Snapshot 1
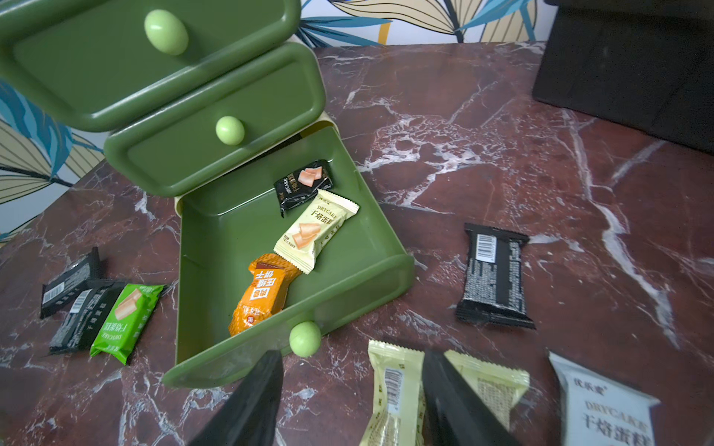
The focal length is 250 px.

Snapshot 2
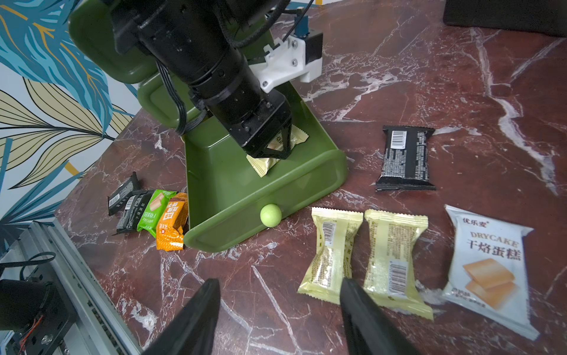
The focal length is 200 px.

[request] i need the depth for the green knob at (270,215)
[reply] About 216 millimeters
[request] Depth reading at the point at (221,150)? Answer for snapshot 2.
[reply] About 361 millimeters
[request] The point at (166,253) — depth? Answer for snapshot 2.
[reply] About 306 millimeters
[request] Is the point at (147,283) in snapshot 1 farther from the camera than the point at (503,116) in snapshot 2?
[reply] Yep
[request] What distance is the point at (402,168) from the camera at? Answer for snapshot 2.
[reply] About 218 millimeters
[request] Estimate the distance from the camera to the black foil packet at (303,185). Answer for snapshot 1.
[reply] About 301 millimeters
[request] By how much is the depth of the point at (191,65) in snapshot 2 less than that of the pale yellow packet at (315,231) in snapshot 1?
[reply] 108 millimeters
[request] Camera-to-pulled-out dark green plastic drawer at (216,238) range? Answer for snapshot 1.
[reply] About 308 millimeters
